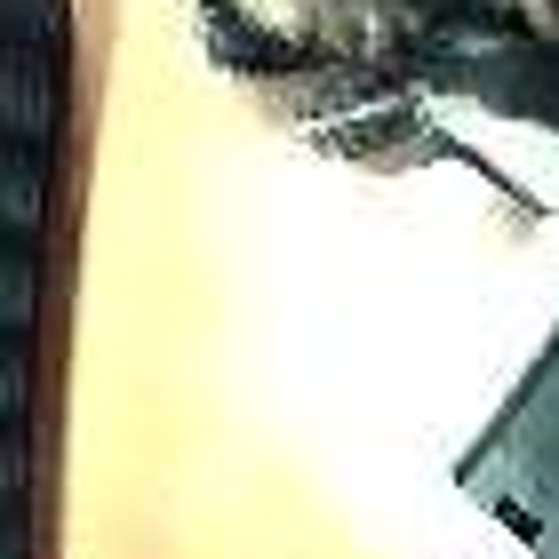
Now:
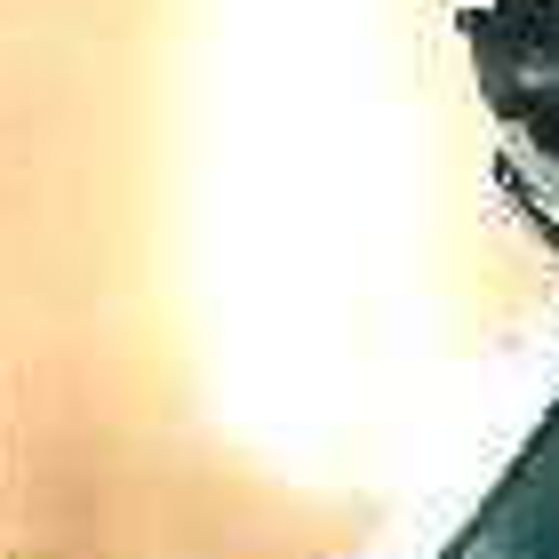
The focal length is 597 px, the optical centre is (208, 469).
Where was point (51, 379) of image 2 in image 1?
out of view
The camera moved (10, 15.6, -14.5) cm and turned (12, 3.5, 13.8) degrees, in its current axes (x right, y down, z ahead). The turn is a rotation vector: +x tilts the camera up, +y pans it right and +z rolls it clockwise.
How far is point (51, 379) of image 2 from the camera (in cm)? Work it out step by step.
In image 1: out of view, so can't triangulate
Depth by eye ≈ 38.2 cm
